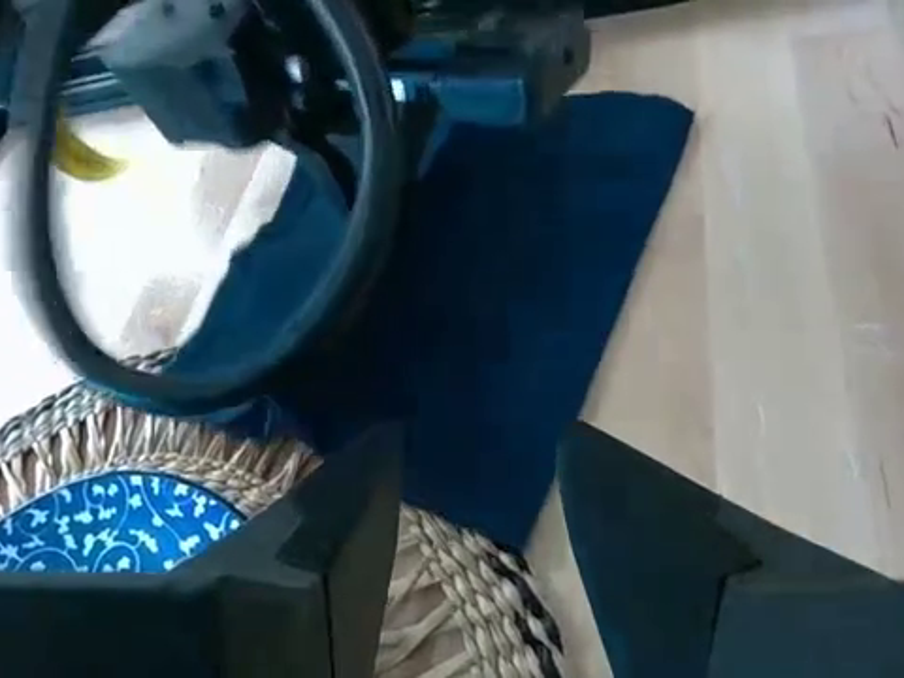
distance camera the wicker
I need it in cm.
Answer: 20.4 cm
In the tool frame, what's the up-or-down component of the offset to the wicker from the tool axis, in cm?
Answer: down by 10.4 cm
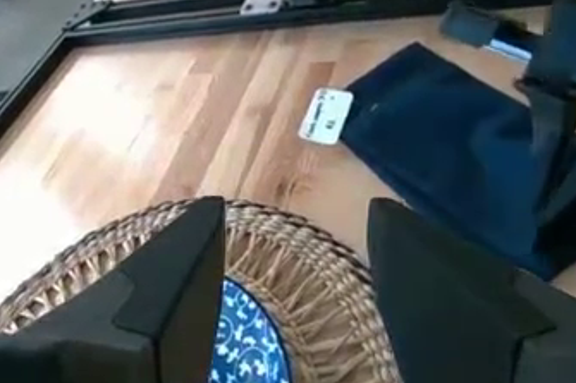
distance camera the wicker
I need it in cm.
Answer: 39.9 cm
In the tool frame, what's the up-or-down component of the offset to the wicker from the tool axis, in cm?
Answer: down by 17.5 cm
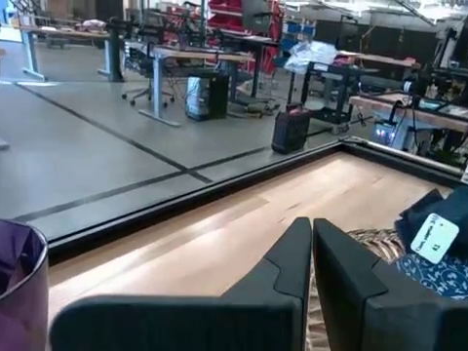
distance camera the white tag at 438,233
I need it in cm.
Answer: 37.6 cm
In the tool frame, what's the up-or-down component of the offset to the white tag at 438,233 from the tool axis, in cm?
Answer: down by 13.6 cm
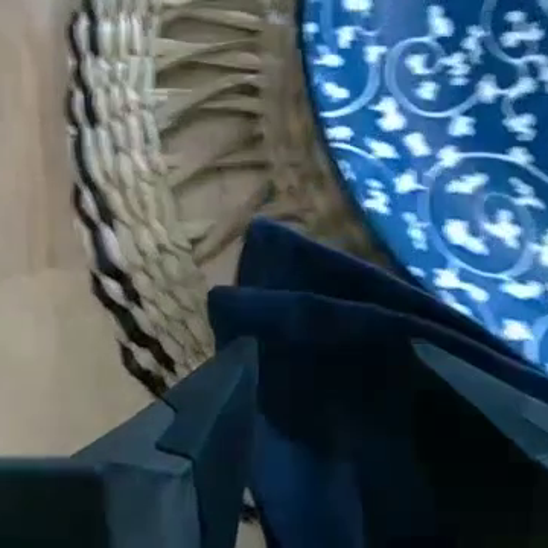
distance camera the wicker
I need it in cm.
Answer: 15.6 cm
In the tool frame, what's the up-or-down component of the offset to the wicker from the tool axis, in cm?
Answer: up by 7.0 cm
